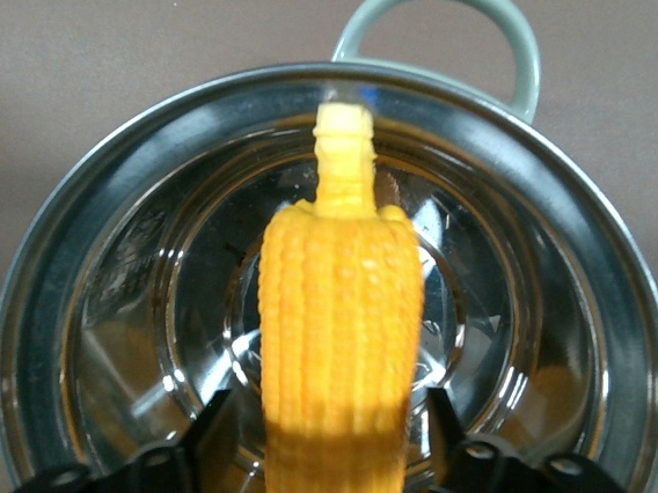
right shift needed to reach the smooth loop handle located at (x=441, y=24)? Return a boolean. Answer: true
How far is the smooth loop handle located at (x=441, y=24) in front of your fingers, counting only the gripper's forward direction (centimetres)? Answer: around 11.5 centimetres
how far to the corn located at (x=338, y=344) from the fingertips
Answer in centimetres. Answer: around 3.1 centimetres
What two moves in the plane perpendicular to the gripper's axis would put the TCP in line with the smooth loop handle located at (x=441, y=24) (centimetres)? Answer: right: 5.8 centimetres and up: 17.3 centimetres
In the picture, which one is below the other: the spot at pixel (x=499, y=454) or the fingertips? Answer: the spot at pixel (x=499, y=454)
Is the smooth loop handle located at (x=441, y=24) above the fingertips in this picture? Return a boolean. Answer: true
